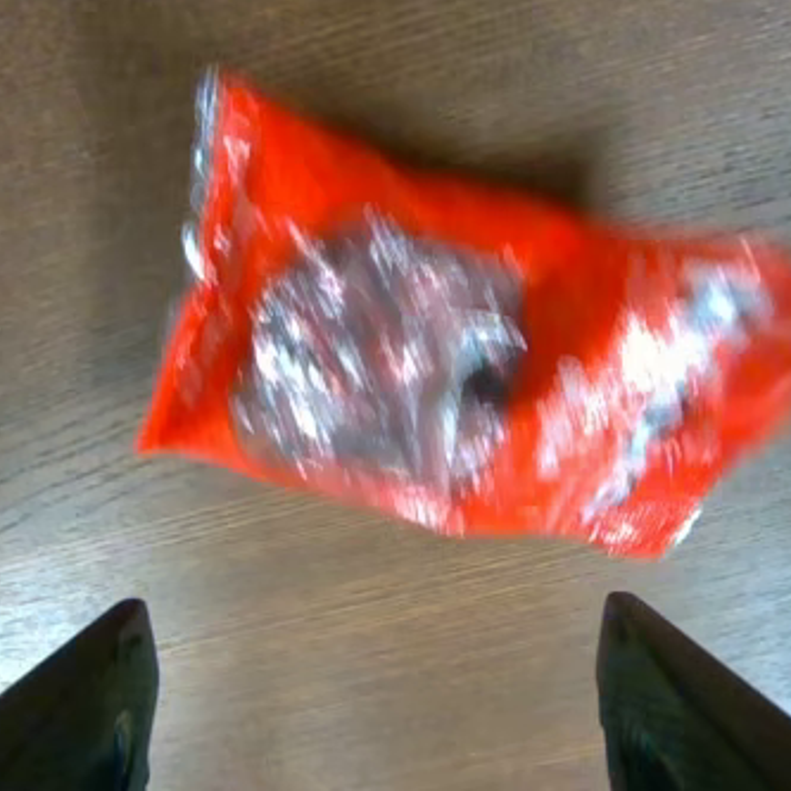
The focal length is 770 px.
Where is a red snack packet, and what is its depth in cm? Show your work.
Pixel: (462, 359)
Edge pixels: (194, 266), (776, 425)
Size in pixels = sqrt((776 - 194)**2 + (425 - 266)**2) = 603 px
Real size ~ 15.5 cm
Distance = focal length * real size / size in pixels = 770 * 15.5 / 603 = 19.8 cm
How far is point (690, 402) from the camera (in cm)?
19.4
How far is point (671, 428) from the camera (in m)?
0.197
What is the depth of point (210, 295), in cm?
19.4
